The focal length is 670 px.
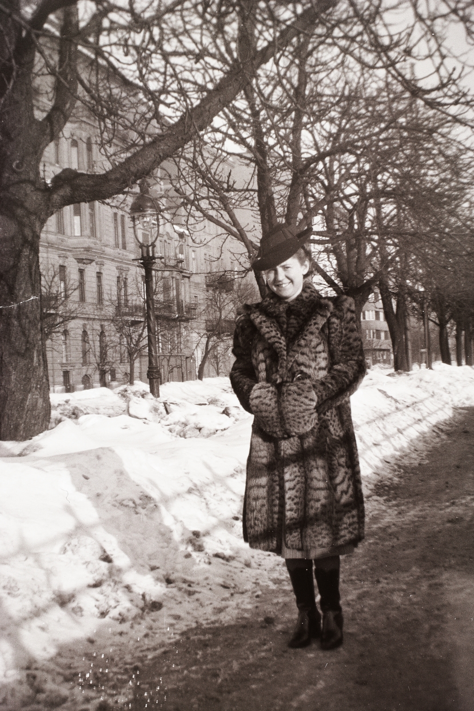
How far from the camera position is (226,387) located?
26.8 m

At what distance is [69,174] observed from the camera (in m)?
8.66

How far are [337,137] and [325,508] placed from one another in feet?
25.1

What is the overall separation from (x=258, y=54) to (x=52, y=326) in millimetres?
19262

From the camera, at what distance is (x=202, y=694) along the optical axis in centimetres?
303

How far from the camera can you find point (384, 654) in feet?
10.7

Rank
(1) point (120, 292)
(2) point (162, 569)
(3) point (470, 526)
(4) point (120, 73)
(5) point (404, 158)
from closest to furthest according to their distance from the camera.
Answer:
(2) point (162, 569)
(3) point (470, 526)
(4) point (120, 73)
(5) point (404, 158)
(1) point (120, 292)

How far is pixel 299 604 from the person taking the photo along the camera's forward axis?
3562 mm

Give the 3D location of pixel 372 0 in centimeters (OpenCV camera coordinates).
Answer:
(100, -261, 489)

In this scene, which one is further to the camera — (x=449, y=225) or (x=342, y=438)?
(x=449, y=225)

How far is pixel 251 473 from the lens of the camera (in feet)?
11.6

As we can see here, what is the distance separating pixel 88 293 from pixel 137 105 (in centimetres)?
3004

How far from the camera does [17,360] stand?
796 centimetres

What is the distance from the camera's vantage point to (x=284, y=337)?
140 inches

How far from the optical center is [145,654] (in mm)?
3494

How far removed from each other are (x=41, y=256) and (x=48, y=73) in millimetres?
28550

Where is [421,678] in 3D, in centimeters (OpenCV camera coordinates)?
(82, 143, 296)

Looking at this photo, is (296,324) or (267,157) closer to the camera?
(296,324)

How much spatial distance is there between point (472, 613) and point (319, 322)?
182 centimetres

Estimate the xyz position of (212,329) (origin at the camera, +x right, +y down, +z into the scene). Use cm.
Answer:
(-143, -152, 3825)

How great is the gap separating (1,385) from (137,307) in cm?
2749

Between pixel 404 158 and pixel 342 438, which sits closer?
pixel 342 438

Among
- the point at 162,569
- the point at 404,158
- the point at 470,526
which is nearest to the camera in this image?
the point at 162,569
